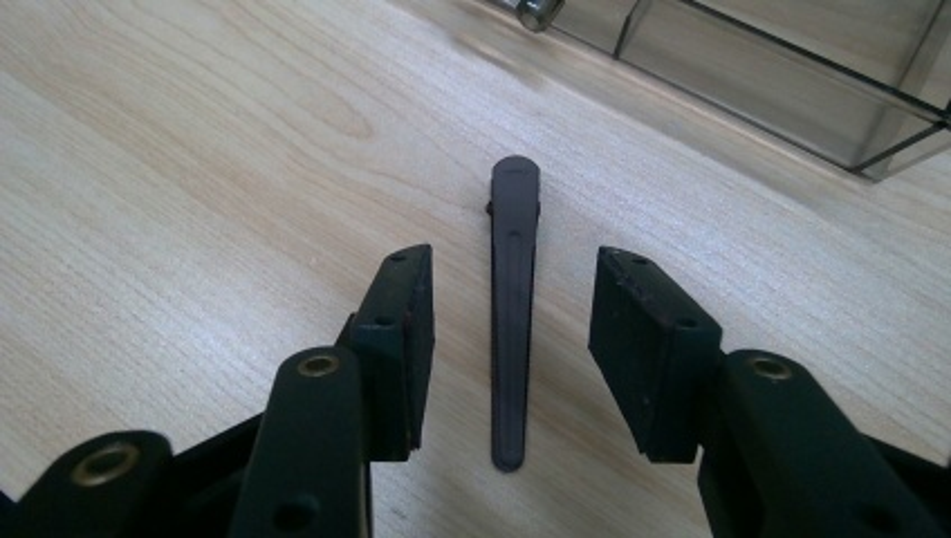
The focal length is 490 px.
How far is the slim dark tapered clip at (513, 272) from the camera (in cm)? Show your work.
True span ≈ 7.8 cm
Endpoints: (513, 158), (513, 469)
Span in pixels = 469 − 158 = 311 px
Distance = focal length × true span ÷ span in pixels = 490 × 7.8 ÷ 311 = 12.3 cm
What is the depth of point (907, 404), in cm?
11.9
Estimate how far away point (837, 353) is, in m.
0.123
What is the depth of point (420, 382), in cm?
8.3
